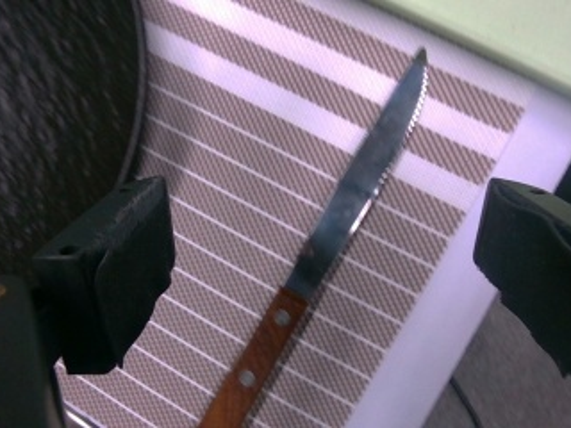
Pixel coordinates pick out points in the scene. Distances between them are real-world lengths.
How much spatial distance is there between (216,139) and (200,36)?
0.044m

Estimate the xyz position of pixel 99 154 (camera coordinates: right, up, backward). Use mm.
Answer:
(-72, 23, -153)

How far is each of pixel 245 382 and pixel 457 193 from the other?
113 mm

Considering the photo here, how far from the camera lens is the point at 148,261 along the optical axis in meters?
0.090

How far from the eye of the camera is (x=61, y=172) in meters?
0.160

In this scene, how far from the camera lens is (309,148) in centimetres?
15.7

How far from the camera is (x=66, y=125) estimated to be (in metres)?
0.160

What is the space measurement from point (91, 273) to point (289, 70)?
0.118 metres

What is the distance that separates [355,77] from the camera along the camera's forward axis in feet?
0.505

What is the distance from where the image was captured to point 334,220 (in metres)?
0.153

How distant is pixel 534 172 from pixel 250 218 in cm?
11.2

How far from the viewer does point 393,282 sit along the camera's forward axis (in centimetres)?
15.1

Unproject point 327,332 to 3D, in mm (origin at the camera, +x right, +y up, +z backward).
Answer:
(17, -48, -155)

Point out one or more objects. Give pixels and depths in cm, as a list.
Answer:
- knife (348, 205): 15.3 cm

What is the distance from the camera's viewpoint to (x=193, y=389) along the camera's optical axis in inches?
6.40
